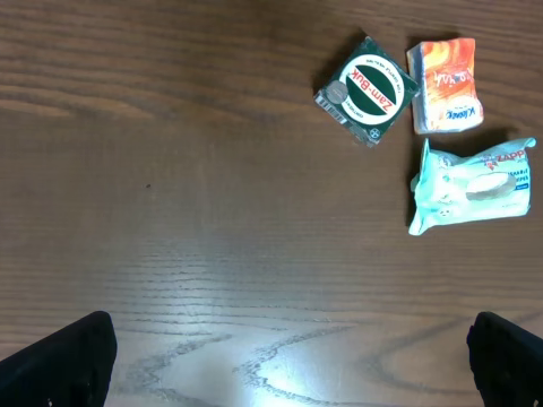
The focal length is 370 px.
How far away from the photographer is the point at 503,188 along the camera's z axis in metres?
0.30

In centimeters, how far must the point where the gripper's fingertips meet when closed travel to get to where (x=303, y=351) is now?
25.1

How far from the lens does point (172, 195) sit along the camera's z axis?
0.31m

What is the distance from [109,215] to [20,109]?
10.4 cm

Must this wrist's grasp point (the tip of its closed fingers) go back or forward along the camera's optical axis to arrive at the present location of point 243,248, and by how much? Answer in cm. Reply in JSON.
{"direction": "forward", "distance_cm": 21.9}

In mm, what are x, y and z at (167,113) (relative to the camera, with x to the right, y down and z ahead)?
(-83, -73, 301)

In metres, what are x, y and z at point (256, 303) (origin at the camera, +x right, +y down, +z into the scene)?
(-0.013, 0.086, 0.318)

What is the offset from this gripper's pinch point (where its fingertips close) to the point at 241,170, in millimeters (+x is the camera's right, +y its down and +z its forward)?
(-28, -62, 215)

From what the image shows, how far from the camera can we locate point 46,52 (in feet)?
0.95

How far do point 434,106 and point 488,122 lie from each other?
0.08m

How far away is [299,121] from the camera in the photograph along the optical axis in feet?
1.03

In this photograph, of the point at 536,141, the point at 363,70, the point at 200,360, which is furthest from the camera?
the point at 536,141

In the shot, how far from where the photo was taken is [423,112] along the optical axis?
0.981 feet

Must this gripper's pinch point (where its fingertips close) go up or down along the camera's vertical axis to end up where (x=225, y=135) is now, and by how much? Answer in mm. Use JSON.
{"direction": "up", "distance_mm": 91}

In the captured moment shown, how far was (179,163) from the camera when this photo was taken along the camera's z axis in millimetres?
305

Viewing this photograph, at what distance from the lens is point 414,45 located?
31.9 cm

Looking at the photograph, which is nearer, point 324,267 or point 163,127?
point 163,127

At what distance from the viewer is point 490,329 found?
8.2 centimetres

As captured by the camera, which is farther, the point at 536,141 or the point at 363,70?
the point at 536,141

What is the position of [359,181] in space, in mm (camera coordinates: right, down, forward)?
(78, -19, 321)

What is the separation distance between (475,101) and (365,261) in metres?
0.17

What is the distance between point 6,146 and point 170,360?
0.21 meters

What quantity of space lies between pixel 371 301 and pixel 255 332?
0.11 m

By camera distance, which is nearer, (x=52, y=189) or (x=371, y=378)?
(x=52, y=189)

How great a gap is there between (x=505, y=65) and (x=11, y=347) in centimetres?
49.0

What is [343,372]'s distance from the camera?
1.084 ft

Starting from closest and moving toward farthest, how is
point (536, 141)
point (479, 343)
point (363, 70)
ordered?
point (479, 343) < point (363, 70) < point (536, 141)
